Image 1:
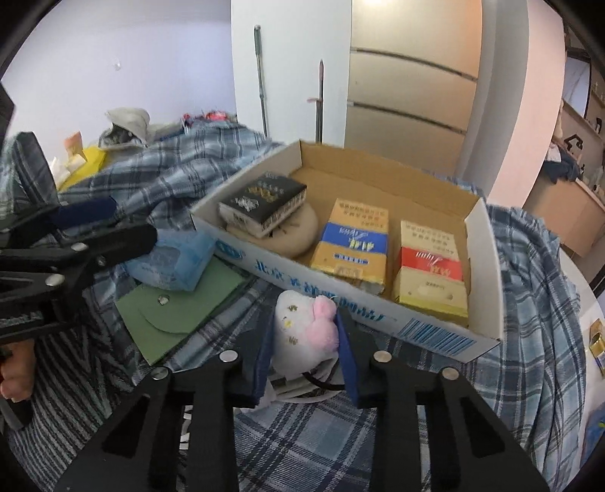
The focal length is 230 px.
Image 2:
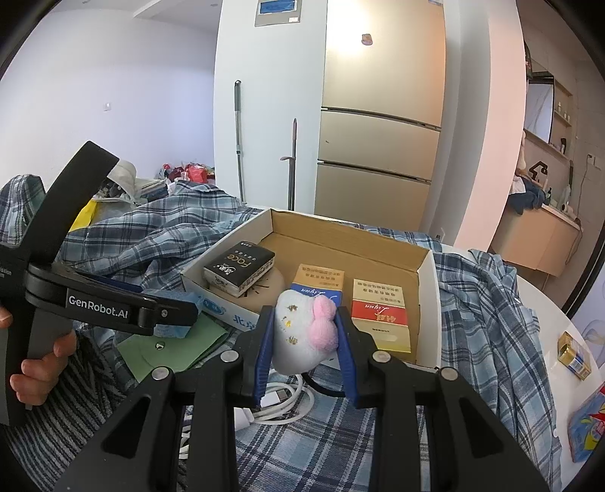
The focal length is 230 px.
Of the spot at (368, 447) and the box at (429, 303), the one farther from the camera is the box at (429, 303).
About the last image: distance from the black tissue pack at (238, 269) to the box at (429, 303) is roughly 20 cm
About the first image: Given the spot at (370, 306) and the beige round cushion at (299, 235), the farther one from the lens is the beige round cushion at (299, 235).
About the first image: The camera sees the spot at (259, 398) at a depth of 7 cm.
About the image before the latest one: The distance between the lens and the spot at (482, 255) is 16 cm.
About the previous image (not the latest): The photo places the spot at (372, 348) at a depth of 9 cm.
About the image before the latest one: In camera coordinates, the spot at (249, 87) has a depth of 134 cm.
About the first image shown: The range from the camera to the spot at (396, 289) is 15 cm.
